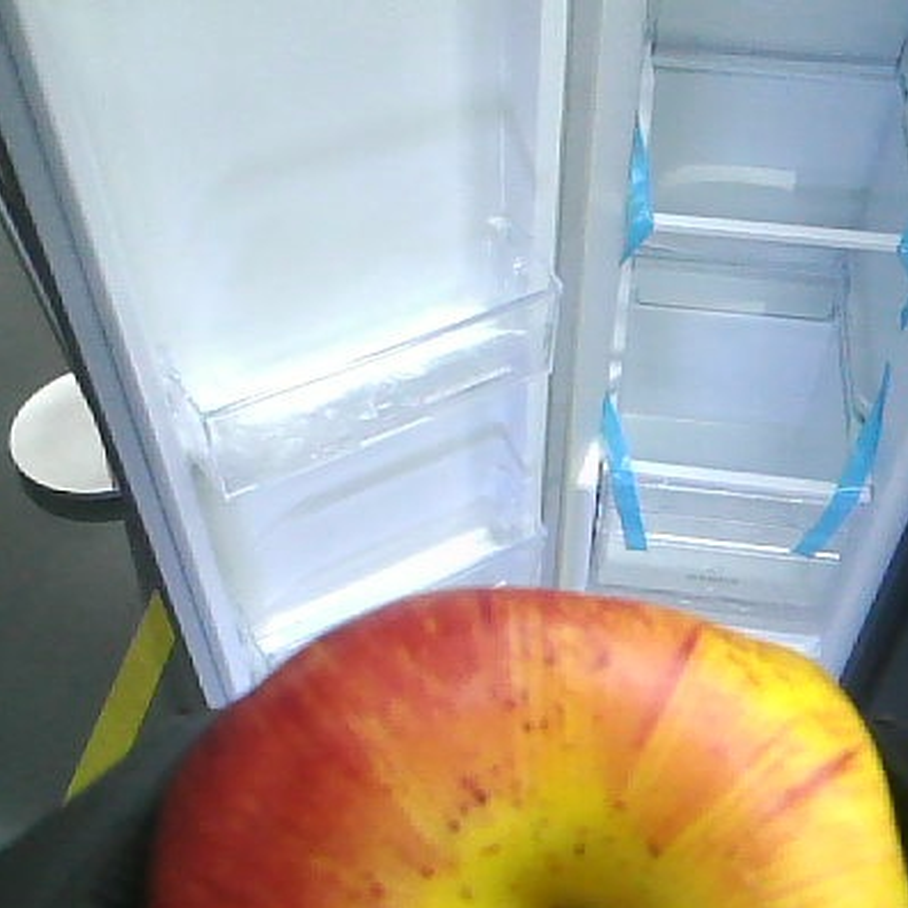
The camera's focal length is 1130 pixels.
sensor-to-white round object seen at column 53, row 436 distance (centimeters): 171.5
